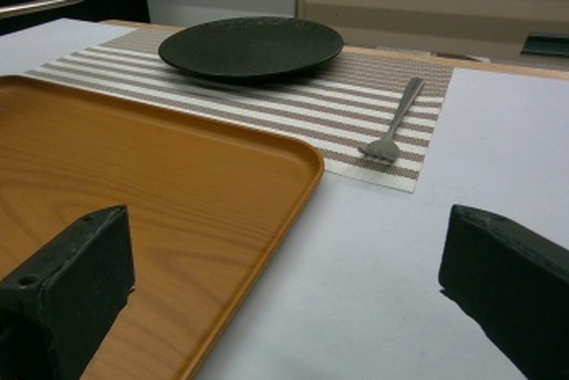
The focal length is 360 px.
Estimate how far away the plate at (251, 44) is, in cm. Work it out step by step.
True size: about 20.2 cm
Edge pixels: (158, 48), (341, 48)
Size in the image = 341 - 158 = 183 px
Distance from the camera = focal length * true size / size in the image = 360 * 20.2 / 183 = 39.7 cm
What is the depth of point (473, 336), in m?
0.15
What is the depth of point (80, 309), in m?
0.07
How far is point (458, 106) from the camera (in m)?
0.31
